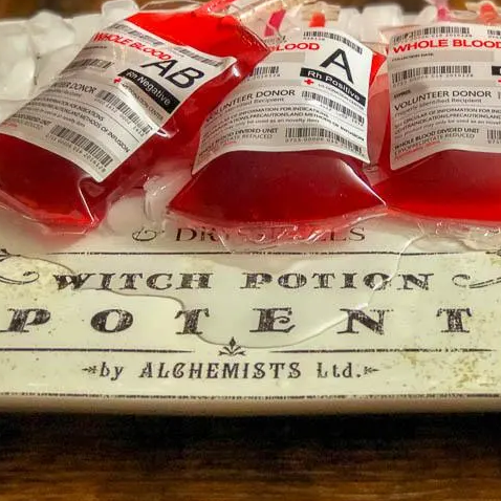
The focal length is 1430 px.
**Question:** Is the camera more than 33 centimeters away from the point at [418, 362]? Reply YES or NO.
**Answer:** YES

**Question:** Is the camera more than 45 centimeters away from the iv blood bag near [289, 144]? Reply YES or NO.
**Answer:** YES

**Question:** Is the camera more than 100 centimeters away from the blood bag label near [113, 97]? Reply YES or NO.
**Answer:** NO

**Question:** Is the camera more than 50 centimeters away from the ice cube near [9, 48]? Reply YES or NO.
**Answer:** YES

